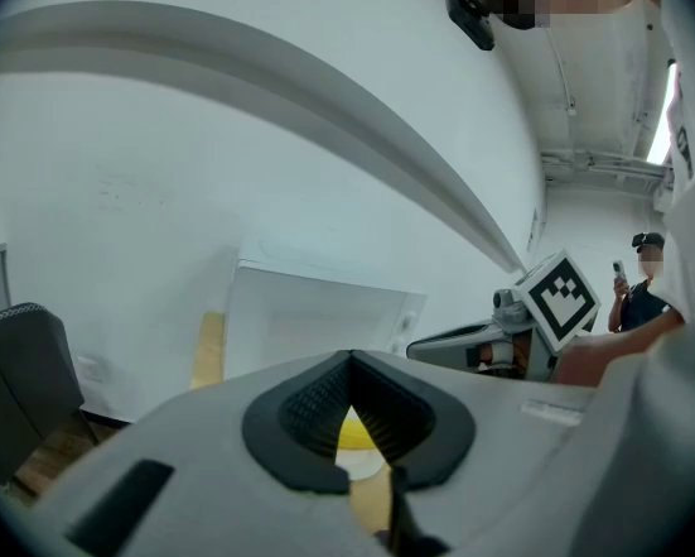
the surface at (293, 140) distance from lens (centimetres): 49
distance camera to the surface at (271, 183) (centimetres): 50
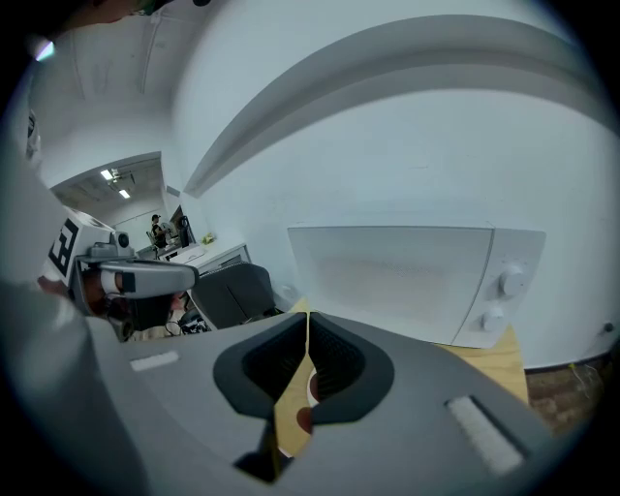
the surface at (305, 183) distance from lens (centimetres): 63
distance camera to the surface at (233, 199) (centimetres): 105
